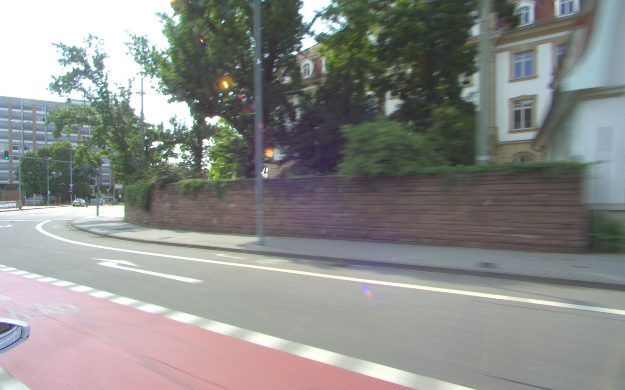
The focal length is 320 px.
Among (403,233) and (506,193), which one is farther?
(403,233)

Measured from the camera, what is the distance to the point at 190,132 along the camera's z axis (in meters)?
32.1

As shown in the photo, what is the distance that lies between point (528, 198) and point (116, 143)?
3184cm

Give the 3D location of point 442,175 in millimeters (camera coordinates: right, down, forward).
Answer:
(4105, -778, 10107)

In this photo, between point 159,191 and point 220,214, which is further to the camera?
point 159,191

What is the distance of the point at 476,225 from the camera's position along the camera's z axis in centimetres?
968

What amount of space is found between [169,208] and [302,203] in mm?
8799

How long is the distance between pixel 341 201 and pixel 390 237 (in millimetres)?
2192

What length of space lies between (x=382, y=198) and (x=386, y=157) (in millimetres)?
1347

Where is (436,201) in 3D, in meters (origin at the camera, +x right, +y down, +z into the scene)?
(3.95, 0.00, 10.26)

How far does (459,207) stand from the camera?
32.5 feet

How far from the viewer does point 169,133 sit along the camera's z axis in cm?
2888

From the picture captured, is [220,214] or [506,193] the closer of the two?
[506,193]

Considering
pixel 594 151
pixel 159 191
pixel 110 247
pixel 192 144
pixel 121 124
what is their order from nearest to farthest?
pixel 594 151
pixel 110 247
pixel 159 191
pixel 121 124
pixel 192 144

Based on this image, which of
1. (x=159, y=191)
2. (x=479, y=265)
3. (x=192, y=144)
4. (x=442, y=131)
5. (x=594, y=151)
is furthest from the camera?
(x=192, y=144)

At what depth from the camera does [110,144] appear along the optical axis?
27.5 metres

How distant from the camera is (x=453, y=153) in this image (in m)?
13.7

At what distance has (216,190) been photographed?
15077mm

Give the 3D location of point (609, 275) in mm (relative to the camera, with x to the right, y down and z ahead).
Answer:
(5994, 1458, 6465)

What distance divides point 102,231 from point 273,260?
12.5 m

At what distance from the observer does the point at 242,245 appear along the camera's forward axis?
440 inches

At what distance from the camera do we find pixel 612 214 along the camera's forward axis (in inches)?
341

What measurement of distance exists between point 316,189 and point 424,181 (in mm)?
4083
